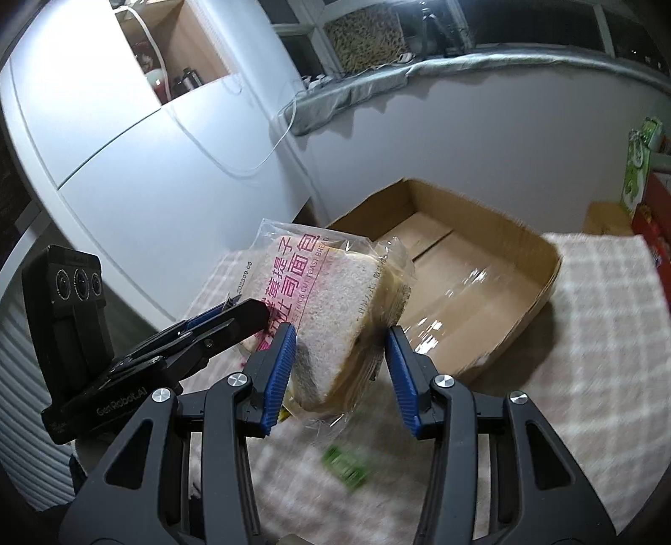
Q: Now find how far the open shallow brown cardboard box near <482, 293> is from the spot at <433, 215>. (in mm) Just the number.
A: 149
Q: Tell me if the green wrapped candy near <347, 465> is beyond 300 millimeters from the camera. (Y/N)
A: N
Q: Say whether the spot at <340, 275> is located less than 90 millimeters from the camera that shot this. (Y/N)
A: N
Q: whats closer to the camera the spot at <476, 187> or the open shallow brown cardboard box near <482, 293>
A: open shallow brown cardboard box near <482, 293>
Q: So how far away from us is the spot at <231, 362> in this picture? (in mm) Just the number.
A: 336
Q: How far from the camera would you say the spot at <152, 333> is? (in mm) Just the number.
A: 453
